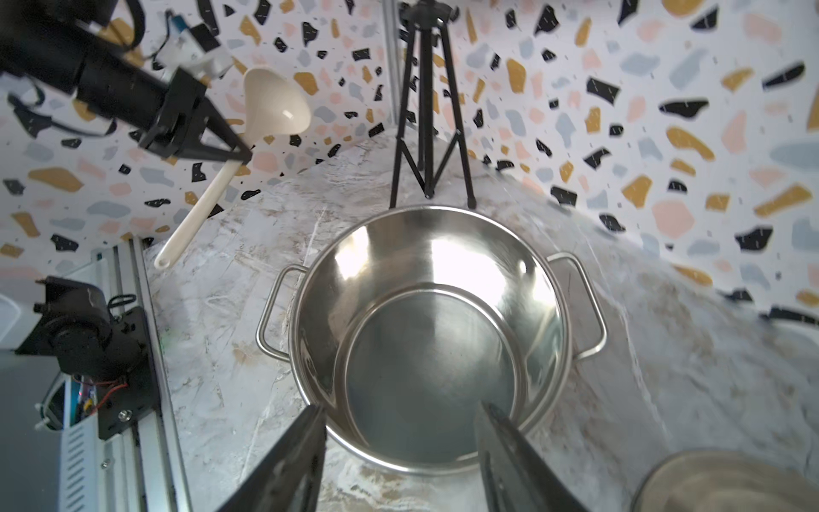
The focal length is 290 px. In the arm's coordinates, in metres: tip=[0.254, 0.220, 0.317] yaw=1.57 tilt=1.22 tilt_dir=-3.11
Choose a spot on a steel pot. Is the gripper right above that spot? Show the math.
Steel pot: at (430, 326)
Spot straight below the gripper: (421, 482)
Offset right in the image: about 0.015 m
Offset up in the image: about 0.199 m
Image right, in the arm's axes = (cos(yaw), sin(yaw)) = (cos(1.57), sin(1.57)) = (0.001, 1.000)
Image up, in the arm's axes = (-sin(yaw), cos(yaw)) = (-1.000, 0.001)
Move = offset right * image right + offset up * image up = 0.015 * (0.001, 1.000) + 0.199 * (-1.000, 0.001) = (-0.199, 0.015) m
New position = tip + move = (0.254, 0.220) + (-0.199, 0.015) = (0.055, 0.235) m
Distance to move = sqrt((-0.199)^2 + 0.015^2) = 0.200 m
Lined up (within 0.02 m)? 0.200 >= 0.02, so no
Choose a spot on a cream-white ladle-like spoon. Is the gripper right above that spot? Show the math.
Cream-white ladle-like spoon: at (277, 107)
Spot straight below the gripper: (421, 482)
Offset right in the image: about -0.170 m
Offset up in the image: about 0.357 m
Image right, in the arm's axes = (cos(yaw), sin(yaw)) = (cos(1.57), sin(1.57)) = (0.001, 1.000)
Image up, in the arm's axes = (-sin(yaw), cos(yaw)) = (-1.000, 0.001)
Move = offset right * image right + offset up * image up = -0.170 * (0.001, 1.000) + 0.357 * (-1.000, 0.001) = (-0.357, -0.170) m
New position = tip + move = (0.254, 0.220) + (-0.357, -0.170) = (-0.103, 0.050) m
Distance to move = sqrt((-0.357)^2 + (-0.170)^2) = 0.395 m
Lined up (within 0.02 m)? 0.395 >= 0.02, so no
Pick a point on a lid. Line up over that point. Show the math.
Lid: at (706, 481)
Spot straight below the gripper: (421, 482)
Offset right in the image: about 0.298 m
Offset up in the image: about 0.018 m
Image right, in the arm's axes = (cos(yaw), sin(yaw)) = (cos(1.57), sin(1.57)) = (0.001, 1.000)
Image up, in the arm's axes = (-sin(yaw), cos(yaw)) = (-1.000, 0.001)
Move = offset right * image right + offset up * image up = 0.298 * (0.001, 1.000) + 0.018 * (-1.000, 0.001) = (-0.018, 0.298) m
New position = tip + move = (0.254, 0.220) + (-0.018, 0.298) = (0.236, 0.518) m
Distance to move = sqrt((-0.018)^2 + 0.298^2) = 0.299 m
Lined up already (within 0.02 m)? 0.299 >= 0.02, so no
